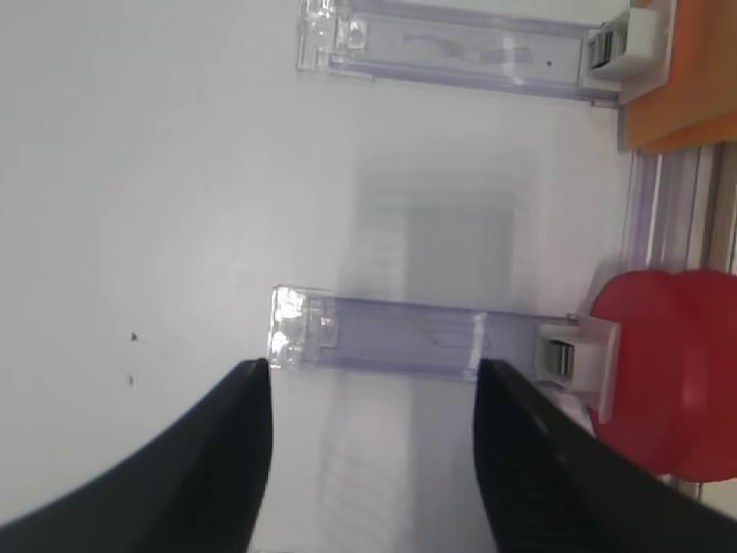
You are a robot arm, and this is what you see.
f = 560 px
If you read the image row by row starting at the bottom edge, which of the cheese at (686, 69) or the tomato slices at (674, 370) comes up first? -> the tomato slices
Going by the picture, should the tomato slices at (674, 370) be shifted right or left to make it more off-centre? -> right
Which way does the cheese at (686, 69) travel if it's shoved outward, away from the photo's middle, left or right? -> right
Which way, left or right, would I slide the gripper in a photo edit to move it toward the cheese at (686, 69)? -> right
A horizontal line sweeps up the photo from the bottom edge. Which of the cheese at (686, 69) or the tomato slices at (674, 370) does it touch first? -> the tomato slices
